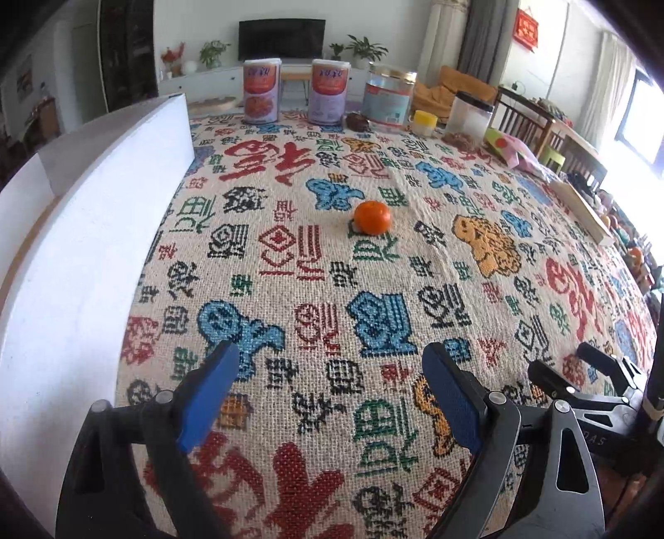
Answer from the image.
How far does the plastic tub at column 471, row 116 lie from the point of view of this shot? 37.1 centimeters
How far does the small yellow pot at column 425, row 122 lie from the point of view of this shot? 40.1 centimeters
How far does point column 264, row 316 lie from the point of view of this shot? 16.6 centimeters
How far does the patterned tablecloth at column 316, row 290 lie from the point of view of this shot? 18.4 centimeters
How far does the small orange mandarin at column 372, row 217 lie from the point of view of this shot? 21.3 centimeters
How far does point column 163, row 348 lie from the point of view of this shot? 14.1 centimeters
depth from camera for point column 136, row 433 5.2 centimeters
